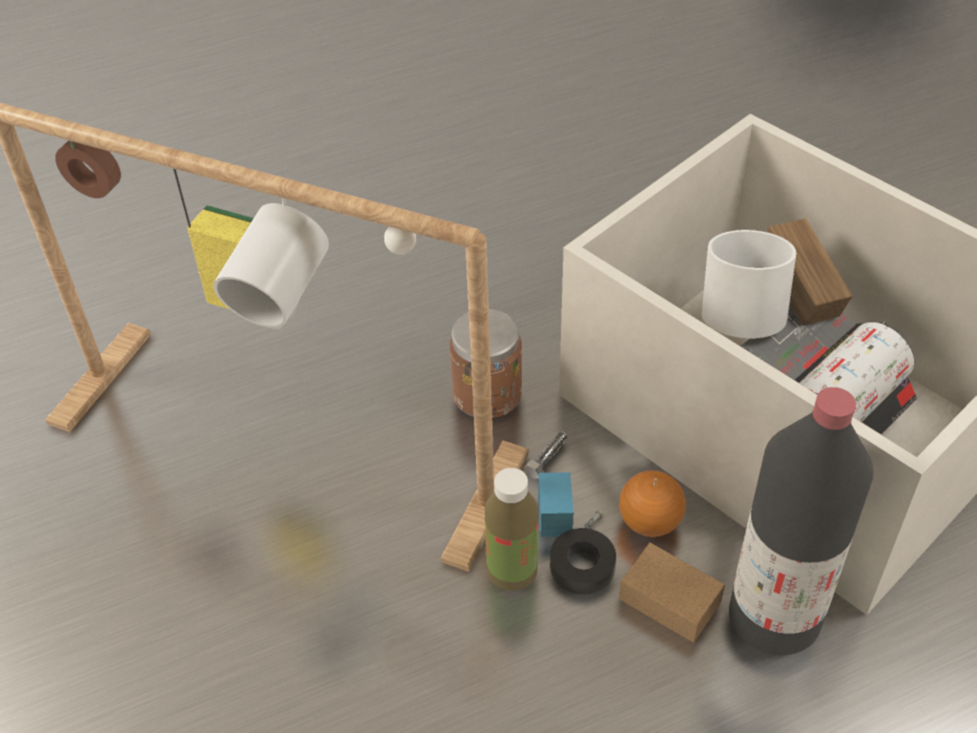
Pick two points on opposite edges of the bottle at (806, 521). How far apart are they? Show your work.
Physical size ≈ 8.4 cm
Opposite edges: (752, 503), (852, 537)
Apparent size = √((852 − 752)² + (537 − 503)²) = 106 px
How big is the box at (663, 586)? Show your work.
Physical size ≈ 8.7 cm
Opposite edges: (630, 567), (712, 615)
Apparent size = √((712 − 630)² + (615 − 567)²) = 95 px
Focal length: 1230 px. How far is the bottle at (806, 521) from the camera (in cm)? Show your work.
Depth = focal length × physical size / apparent size = 1230 × 8.4 / 106 = 97.5 cm
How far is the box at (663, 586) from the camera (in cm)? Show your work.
Depth = focal length × physical size / apparent size = 1230 × 8.7 / 95 = 112.6 cm
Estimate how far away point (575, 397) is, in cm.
134.0
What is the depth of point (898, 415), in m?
1.272
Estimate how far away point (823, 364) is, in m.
1.167
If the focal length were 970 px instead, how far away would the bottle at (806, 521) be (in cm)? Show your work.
Depth = focal length × physical size / apparent size = 970 × 8.4 / 106 = 76.9 cm
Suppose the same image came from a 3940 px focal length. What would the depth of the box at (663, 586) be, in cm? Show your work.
Depth = focal length × physical size / apparent size = 3940 × 8.7 / 95 = 360.8 cm
